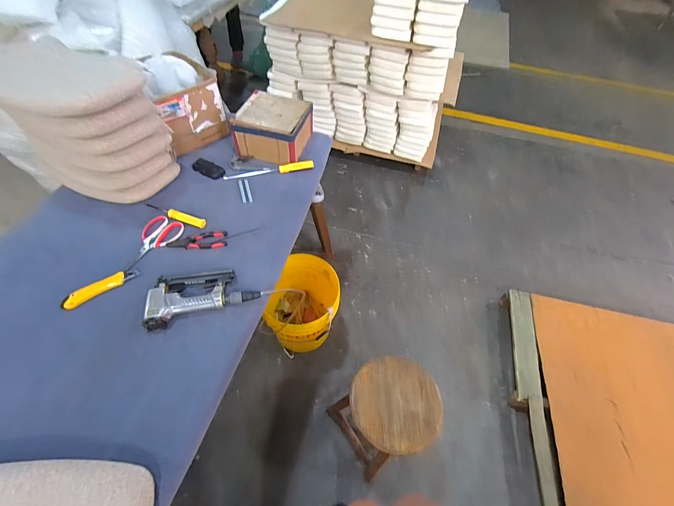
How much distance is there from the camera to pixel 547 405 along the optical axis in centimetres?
124.6

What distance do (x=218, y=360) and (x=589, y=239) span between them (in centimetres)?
230.9

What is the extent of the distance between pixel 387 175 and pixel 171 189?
5.208 feet

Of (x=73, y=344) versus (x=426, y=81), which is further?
(x=426, y=81)

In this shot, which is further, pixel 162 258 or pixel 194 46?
pixel 194 46

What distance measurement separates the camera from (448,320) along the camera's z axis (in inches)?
62.95

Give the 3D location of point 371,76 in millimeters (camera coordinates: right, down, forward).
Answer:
(199, -1025, 1793)

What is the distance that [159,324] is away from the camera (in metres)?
0.700

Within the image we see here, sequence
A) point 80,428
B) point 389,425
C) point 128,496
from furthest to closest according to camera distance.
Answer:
point 389,425 > point 80,428 > point 128,496

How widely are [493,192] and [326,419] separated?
6.257 feet

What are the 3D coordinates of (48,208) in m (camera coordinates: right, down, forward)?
(-0.846, -0.130, 0.910)

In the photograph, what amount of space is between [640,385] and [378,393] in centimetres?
120.5

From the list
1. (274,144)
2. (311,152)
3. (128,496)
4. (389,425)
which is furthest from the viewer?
(311,152)

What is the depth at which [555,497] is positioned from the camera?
106.1cm

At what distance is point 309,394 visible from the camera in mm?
1385

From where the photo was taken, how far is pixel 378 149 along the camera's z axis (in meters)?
2.222

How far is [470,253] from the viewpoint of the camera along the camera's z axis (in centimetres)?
181.4

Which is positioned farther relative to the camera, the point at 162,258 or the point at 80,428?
the point at 162,258

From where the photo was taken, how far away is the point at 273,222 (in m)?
0.926

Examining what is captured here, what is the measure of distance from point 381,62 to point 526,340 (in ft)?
5.267

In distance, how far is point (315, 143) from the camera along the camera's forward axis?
1.141 meters

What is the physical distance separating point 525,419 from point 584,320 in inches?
22.46

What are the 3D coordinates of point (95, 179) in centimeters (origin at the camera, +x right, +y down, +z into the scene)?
(-64.0, -19.4, 82.2)
